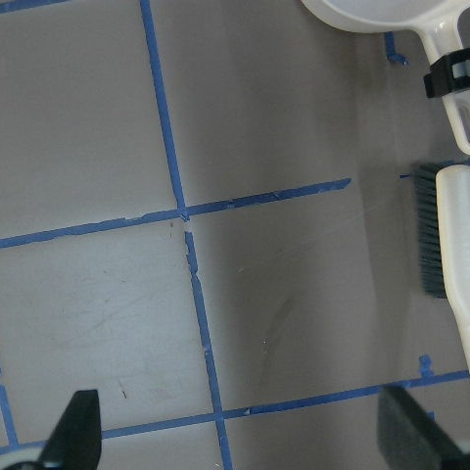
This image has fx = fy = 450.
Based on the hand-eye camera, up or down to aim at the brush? Shift up, then it points at the brush.
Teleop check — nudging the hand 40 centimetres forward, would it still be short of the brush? No
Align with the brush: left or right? That's right.
